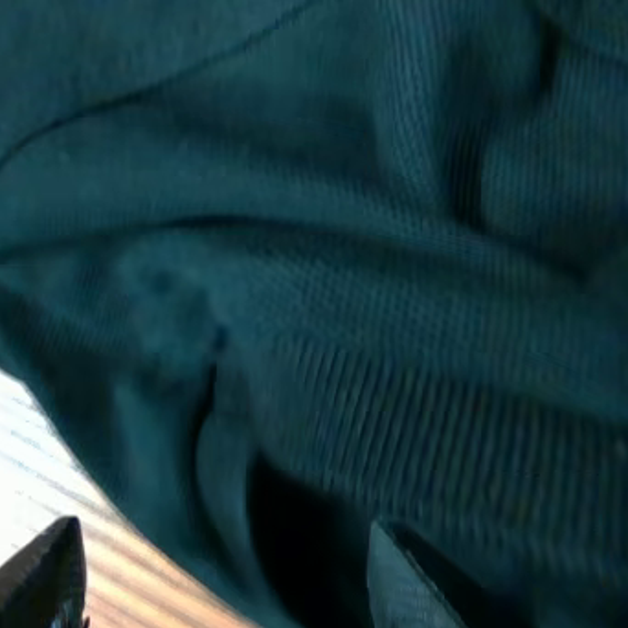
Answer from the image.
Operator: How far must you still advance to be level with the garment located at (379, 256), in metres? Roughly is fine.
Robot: 0.02 metres.
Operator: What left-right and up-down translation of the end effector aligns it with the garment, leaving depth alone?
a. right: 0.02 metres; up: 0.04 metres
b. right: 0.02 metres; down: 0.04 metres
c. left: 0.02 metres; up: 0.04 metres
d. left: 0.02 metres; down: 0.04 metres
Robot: a. right: 0.02 metres; up: 0.04 metres
